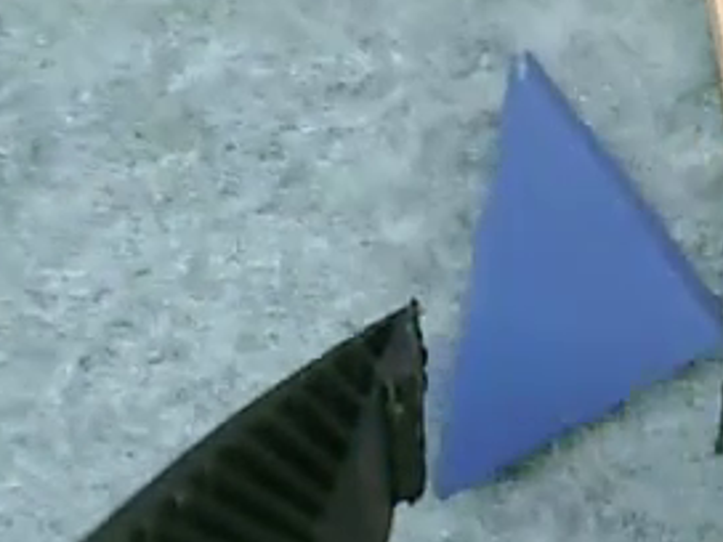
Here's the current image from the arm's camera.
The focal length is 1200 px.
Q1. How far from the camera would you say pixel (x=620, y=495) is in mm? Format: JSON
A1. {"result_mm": 175}

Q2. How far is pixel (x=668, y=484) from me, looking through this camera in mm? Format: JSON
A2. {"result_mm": 173}

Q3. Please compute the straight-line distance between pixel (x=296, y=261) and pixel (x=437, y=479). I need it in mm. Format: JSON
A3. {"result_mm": 36}

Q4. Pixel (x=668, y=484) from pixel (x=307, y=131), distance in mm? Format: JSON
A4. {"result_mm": 74}

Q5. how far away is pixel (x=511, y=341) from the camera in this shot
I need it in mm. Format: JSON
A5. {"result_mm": 153}

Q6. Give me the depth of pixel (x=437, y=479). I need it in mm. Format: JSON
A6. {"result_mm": 168}

